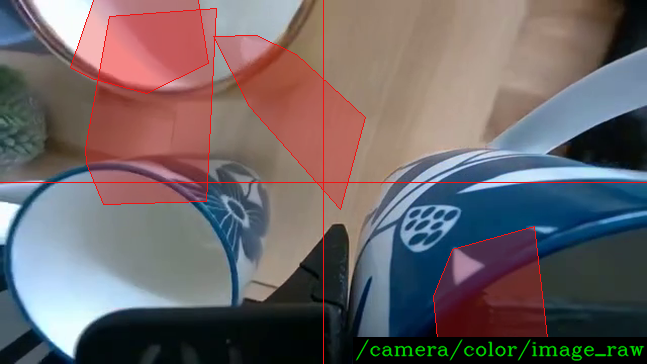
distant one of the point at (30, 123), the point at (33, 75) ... point at (33, 75)
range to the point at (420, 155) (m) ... 0.214
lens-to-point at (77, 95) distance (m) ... 0.257
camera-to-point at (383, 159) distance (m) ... 0.216
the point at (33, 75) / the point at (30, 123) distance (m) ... 0.072
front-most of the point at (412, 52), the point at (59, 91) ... point at (412, 52)
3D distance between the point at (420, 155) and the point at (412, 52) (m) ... 0.065
